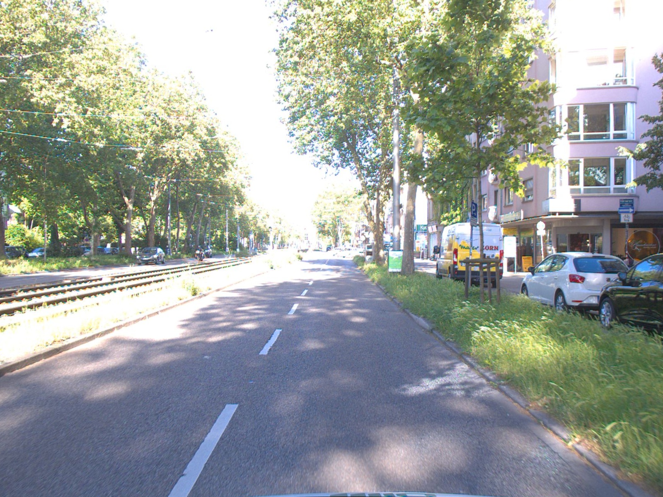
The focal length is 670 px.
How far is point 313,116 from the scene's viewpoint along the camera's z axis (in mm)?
46746

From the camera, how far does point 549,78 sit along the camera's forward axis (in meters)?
14.0

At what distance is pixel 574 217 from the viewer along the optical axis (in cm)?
3709

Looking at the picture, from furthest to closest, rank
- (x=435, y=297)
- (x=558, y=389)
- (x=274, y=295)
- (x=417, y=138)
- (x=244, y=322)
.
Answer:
(x=417, y=138), (x=274, y=295), (x=435, y=297), (x=244, y=322), (x=558, y=389)

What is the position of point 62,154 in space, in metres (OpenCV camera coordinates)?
(-21.00, -7.00, 52.75)

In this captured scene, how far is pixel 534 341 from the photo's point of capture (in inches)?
331

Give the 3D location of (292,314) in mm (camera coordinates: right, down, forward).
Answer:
(-867, 1406, 14839)

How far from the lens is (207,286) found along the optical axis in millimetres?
21136

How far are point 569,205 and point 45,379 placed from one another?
32.7 metres

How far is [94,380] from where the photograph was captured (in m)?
7.50

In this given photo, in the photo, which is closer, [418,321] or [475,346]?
[475,346]

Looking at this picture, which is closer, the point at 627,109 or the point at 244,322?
the point at 244,322

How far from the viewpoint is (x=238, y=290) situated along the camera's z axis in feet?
73.8

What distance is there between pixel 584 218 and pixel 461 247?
13038 mm

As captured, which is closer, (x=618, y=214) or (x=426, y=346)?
(x=426, y=346)

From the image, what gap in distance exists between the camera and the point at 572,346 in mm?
8199

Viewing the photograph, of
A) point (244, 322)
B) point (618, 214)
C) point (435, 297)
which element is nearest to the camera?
point (244, 322)

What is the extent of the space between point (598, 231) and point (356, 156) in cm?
1575

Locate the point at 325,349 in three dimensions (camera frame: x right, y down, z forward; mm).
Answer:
(-84, 1423, 9884)

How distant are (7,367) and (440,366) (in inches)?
205

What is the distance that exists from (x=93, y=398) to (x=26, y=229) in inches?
3100

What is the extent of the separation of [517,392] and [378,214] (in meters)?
35.8

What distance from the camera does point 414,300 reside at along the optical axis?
51.6 feet
